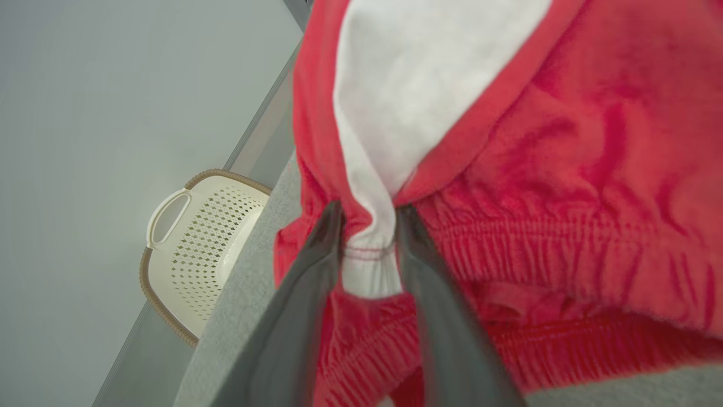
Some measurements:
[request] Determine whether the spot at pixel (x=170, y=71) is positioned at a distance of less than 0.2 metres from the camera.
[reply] no
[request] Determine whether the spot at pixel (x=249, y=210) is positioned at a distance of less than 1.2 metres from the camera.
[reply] yes
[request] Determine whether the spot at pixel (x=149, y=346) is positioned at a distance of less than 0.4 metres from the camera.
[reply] no
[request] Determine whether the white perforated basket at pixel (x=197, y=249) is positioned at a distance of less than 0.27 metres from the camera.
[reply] no
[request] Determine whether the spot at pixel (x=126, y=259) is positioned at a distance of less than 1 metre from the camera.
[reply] yes
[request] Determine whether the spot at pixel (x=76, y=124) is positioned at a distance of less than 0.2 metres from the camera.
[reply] no
